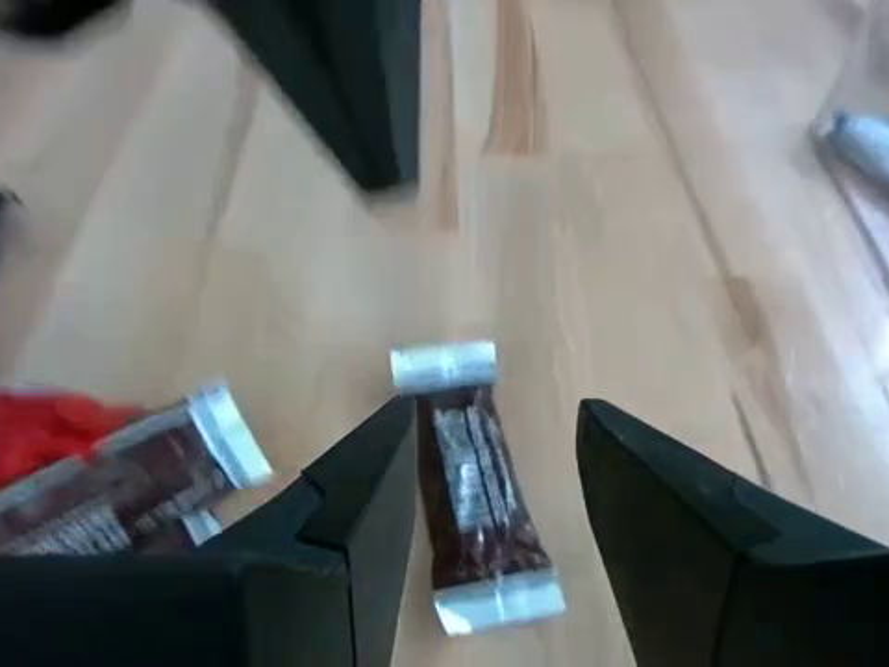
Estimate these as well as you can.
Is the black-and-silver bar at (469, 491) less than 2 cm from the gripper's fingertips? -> no
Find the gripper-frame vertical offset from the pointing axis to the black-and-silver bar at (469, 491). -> 3.7 cm down
